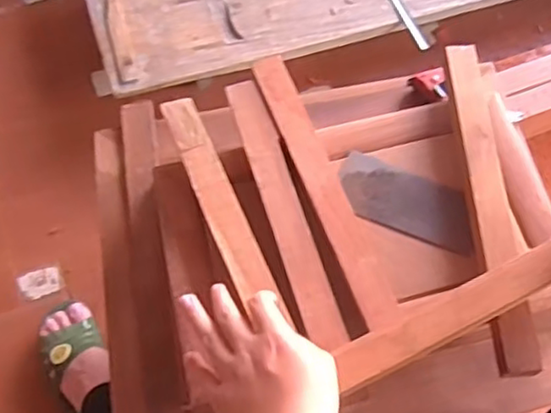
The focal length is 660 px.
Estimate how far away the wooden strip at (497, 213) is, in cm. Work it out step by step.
Edges: (457, 46), (523, 376)
True span ≈ 32.3 cm
Span in the image = √((523 - 457)² + (376 - 46)²) = 337 px
Distance from the camera = focal length × true span / span in the image = 660 × 32.3 / 337 = 63.3 cm
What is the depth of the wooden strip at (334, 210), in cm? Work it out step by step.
Edges: (262, 59), (387, 324)
True span ≈ 27.5 cm
Span in the image = √((387 - 262)² + (324 - 59)²) = 293 px
Distance from the camera = focal length × true span / span in the image = 660 × 27.5 / 293 = 61.9 cm
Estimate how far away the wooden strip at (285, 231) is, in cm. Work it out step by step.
Edges: (238, 84), (333, 349)
True span ≈ 25.9 cm
Span in the image = √((333 - 238)² + (349 - 84)²) = 282 px
Distance from the camera = focal length × true span / span in the image = 660 × 25.9 / 282 = 60.6 cm
